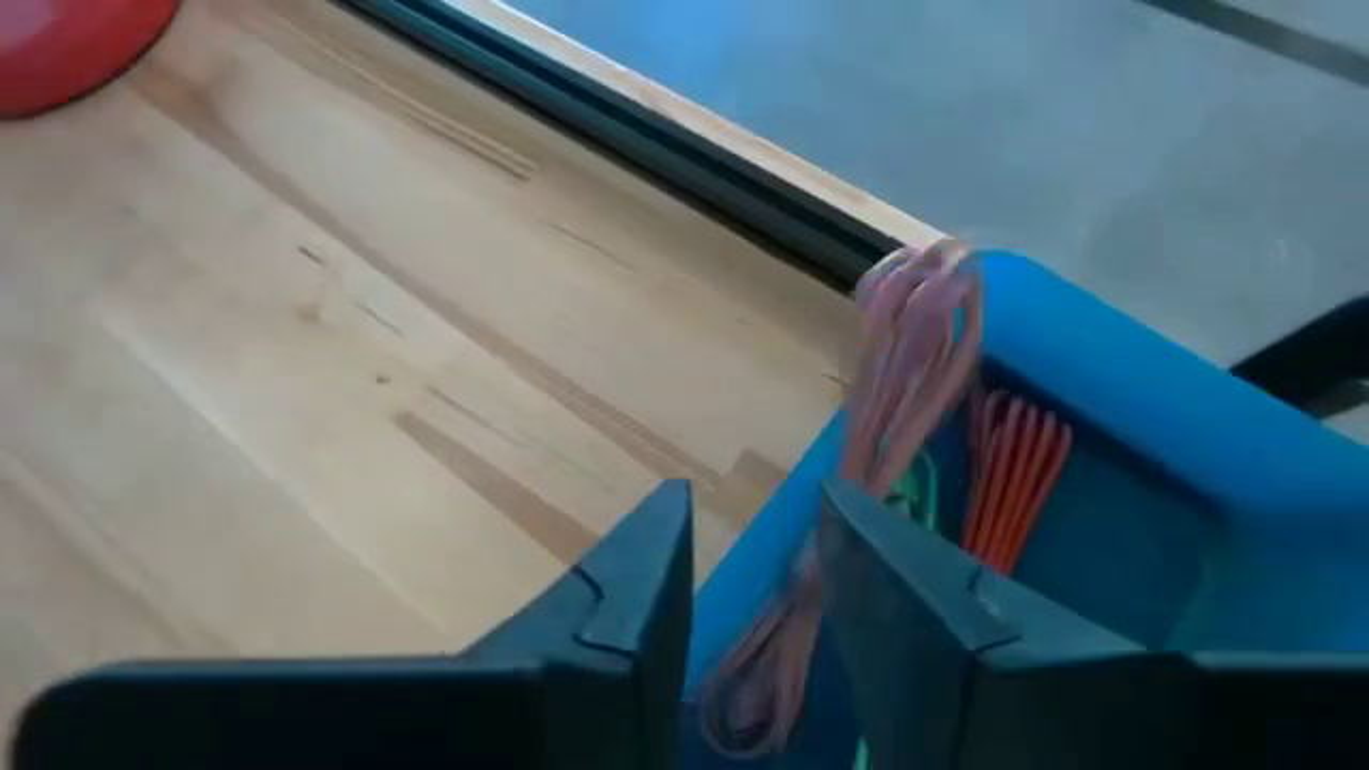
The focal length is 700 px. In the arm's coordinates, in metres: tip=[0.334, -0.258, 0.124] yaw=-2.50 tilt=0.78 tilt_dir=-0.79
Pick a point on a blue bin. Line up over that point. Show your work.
Blue bin: at (1201, 542)
Where the gripper would land: (781, 582)
Error right in the picture ≈ 0.132 m
Error up in the picture ≈ 0.016 m
Picture right, in the arm's axes = (cos(yaw), sin(yaw)) = (cos(-2.50), sin(-2.50)) = (-0.801, -0.598)
Picture up, in the arm's axes = (-sin(yaw), cos(yaw)) = (0.598, -0.801)
Move = error right × picture right + error up × picture up = 0.132 × (-0.801, -0.598) + 0.016 × (0.598, -0.801) = (-0.096, -0.092) m
Target = tip + move = (0.334, -0.258) + (-0.096, -0.092) = (0.238, -0.350) m
Distance to move = √((-0.096)² + (-0.092)²) = 0.133 m
Lined up to begin with (within 0.02 m)? 0.133 ≥ 0.02, so no
